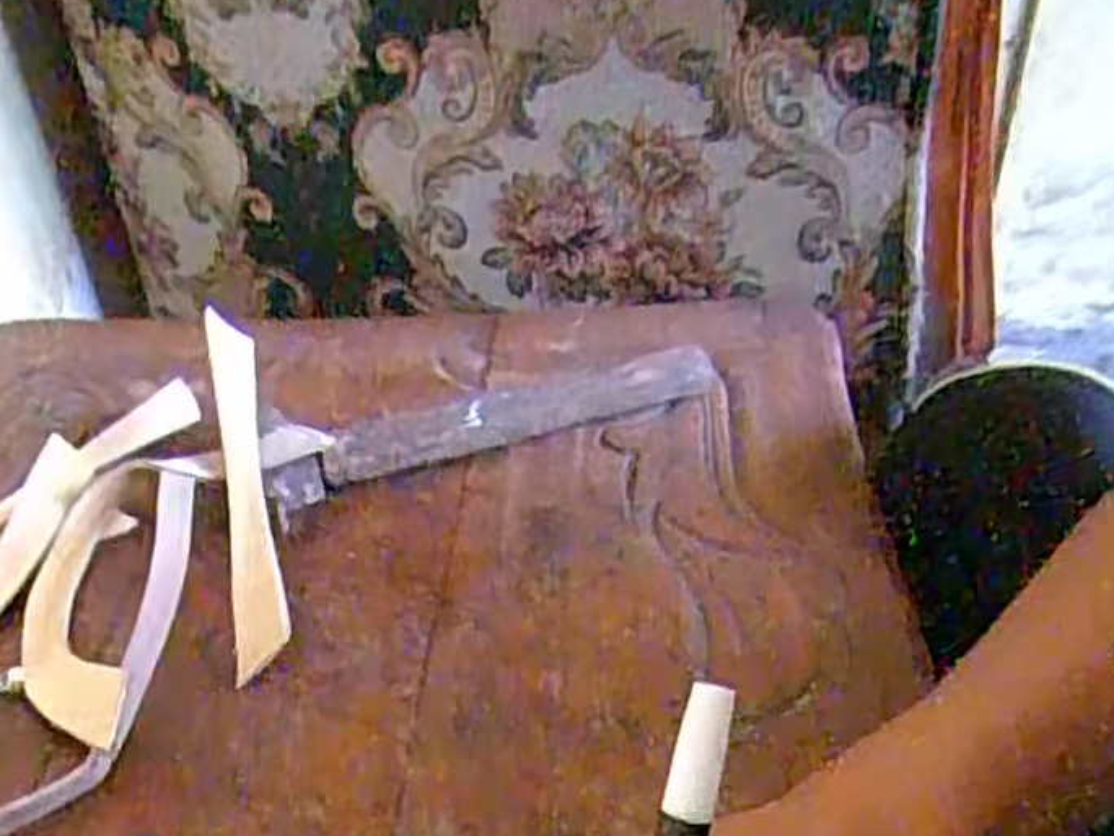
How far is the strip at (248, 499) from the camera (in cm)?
45.2
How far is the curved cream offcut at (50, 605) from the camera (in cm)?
41.1
